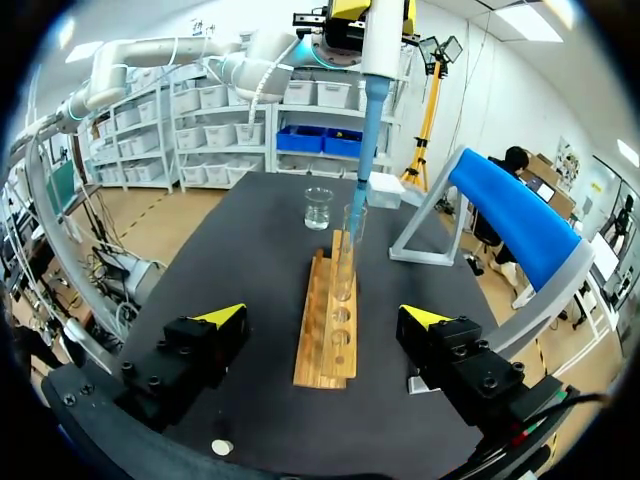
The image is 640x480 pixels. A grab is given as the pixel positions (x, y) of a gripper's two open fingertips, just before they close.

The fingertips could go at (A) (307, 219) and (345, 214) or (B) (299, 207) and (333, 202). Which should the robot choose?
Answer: B

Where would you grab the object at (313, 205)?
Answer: [[300, 204], [335, 207]]

